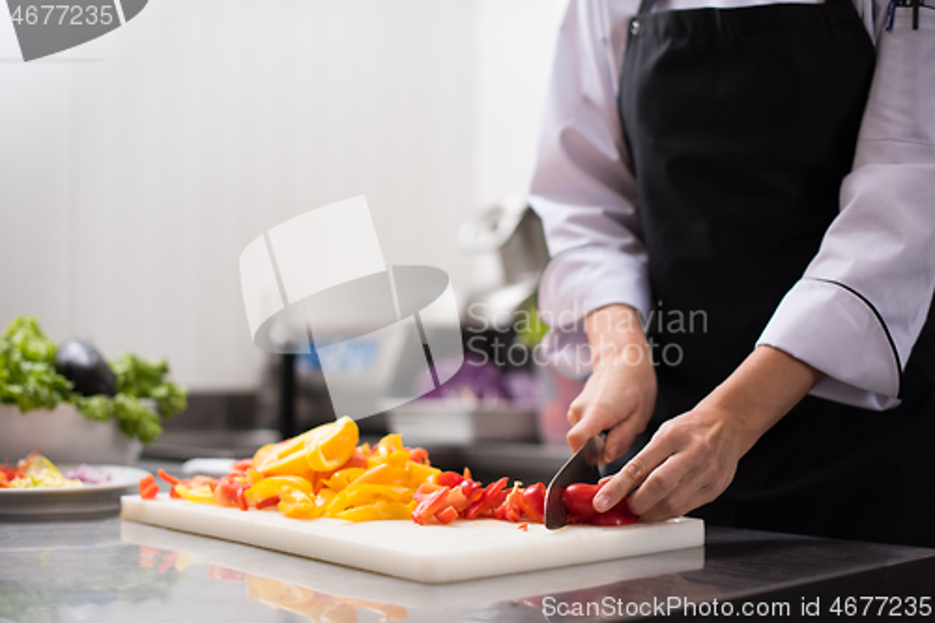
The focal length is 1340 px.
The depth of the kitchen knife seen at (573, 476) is 1041 mm.
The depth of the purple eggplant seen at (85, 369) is 1408 mm.
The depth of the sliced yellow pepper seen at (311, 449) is 1088 mm.
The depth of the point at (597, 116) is 1405 mm.
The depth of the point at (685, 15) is 1285 mm.
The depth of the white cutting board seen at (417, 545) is 928 mm.
